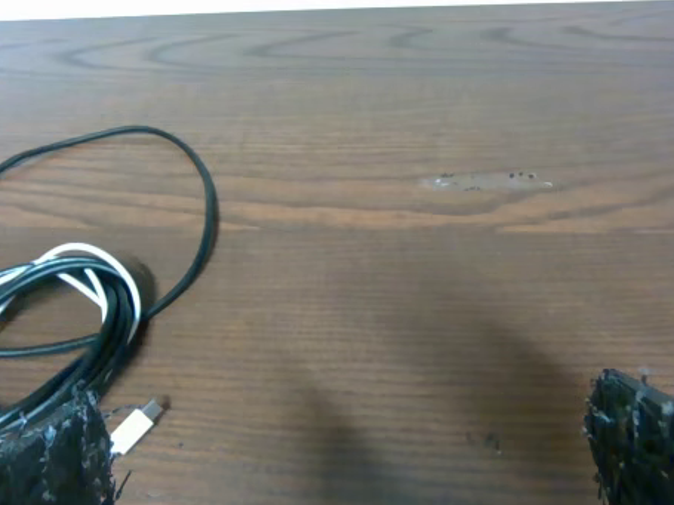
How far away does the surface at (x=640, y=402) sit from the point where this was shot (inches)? 3.0in
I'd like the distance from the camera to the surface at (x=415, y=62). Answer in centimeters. 43.1cm
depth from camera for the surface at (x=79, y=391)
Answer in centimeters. 20.6cm
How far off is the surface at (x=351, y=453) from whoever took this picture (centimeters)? 19.4cm
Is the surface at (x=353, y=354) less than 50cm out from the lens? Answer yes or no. Yes
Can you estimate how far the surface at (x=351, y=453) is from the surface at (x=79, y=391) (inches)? 4.7in
